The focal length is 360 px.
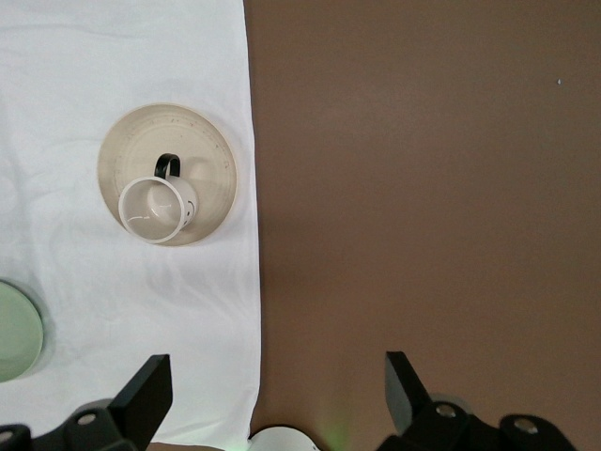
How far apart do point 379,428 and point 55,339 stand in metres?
0.617

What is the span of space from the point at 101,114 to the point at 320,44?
0.365m

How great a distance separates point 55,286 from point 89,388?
0.203m

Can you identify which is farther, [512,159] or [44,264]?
[44,264]

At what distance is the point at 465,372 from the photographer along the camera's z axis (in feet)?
2.117

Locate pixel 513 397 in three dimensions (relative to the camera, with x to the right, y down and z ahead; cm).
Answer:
(38.1, 30.9, 65.1)

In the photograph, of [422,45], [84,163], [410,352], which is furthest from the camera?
[410,352]

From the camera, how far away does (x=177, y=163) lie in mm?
568

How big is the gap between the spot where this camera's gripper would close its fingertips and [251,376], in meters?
0.543

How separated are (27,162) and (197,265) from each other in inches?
12.92

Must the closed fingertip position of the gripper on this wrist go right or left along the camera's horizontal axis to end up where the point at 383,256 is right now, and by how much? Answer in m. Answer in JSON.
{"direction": "right", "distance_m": 0.146}

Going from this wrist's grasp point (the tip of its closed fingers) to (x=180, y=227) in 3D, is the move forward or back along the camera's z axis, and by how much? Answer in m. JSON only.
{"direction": "forward", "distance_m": 0.359}

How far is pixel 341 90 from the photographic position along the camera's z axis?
0.566 m

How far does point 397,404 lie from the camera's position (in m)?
0.129

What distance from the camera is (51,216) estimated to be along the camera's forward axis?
61.4cm

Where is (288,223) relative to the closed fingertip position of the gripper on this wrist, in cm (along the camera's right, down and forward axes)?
(-1.3, -6.6, 44.2)

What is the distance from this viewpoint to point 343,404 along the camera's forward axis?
0.665 metres

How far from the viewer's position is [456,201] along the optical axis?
1.937 feet

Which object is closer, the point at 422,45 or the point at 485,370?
the point at 422,45

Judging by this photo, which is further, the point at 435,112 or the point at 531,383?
the point at 531,383

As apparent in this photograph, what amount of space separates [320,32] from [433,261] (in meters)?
0.408

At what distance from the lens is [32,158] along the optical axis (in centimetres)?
59.7

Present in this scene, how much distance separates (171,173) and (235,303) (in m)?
0.243

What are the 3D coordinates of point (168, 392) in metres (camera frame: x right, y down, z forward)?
(-0.054, 0.067, 0.146)

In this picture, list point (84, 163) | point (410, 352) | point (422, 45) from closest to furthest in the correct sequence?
1. point (422, 45)
2. point (84, 163)
3. point (410, 352)

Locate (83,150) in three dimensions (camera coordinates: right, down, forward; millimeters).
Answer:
(-361, -125, 592)

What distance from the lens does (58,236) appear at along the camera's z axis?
61.9cm
